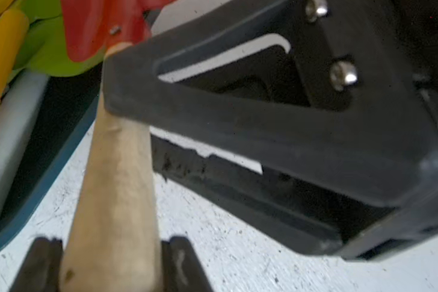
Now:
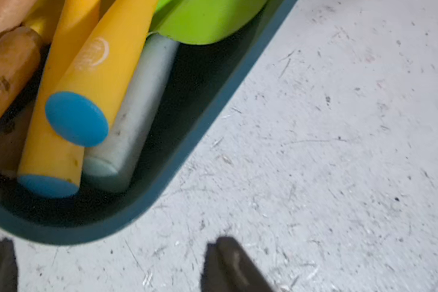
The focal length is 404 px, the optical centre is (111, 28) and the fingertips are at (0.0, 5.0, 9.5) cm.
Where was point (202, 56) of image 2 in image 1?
[70, 88]
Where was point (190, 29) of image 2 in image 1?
[59, 63]
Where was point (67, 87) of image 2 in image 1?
out of view
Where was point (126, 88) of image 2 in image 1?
out of view
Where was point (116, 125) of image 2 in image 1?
out of view
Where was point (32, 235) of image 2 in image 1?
out of view
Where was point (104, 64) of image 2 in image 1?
out of view
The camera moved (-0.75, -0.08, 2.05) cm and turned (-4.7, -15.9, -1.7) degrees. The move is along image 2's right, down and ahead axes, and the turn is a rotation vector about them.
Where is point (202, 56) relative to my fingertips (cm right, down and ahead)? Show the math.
In image 1: (70, 88)
Lens distortion: small
Without the rotation = (70, 88) rotated by (4.7, 15.9, 1.7) degrees = (182, 55)
Disparity in x = 182 - 202 = -20 px
Pixels from centre = 182 - 111 = 71 px
Depth = (focal length * move right - pixels from centre * move ahead) / disparity = (404 * (-0.75) - 71 * 2.05) / (-20) = (-303 - 145.55) / (-20) = -448.55 / (-20) = 22.4 cm
Right of the camera: about 5.1 cm
Down from the camera: about 1.4 cm
From the fingertips = (right, down, depth) - fingertips = (5.1, 1.4, 22.4) - (0.0, 5.0, 9.5) = (5.1, -3.6, 12.9) cm
Between the fingers? no
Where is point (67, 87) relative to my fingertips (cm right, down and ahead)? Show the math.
In image 1: out of view, so can't triangulate
Depth: about 14.3 cm
Right of the camera = (x - centre x) * depth / focal length = (67 - 111) * 14.3 / 404 = -1.6 cm
Down from the camera = (y - centre y) * depth / focal length = (87 - 28) * 14.3 / 404 = 2.1 cm
From the fingertips = (right, down, depth) - fingertips = (-1.6, 2.1, 14.3) - (0.0, 5.0, 9.5) = (-1.6, -2.9, 4.8) cm
Between the fingers? no
